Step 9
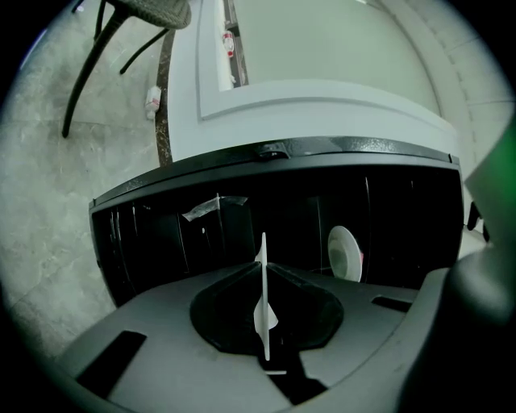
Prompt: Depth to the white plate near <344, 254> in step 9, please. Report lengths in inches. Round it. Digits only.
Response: 9

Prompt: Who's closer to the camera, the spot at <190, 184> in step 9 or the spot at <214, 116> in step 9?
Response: spot at <190, 184> in step 9

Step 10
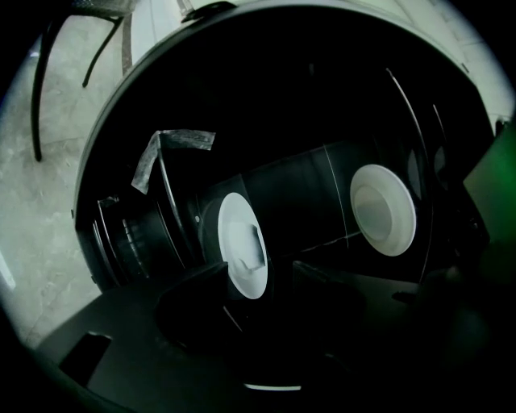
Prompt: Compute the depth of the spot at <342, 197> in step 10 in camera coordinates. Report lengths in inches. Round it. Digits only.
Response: 10

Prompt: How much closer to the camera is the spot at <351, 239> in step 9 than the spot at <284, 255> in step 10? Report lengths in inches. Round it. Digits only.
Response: 4

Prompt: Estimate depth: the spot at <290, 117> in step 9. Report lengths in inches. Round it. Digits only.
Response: 16

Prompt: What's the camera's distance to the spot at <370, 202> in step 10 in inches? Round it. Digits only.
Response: 6

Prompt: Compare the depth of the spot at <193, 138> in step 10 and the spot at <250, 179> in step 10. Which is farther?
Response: spot at <250, 179> in step 10

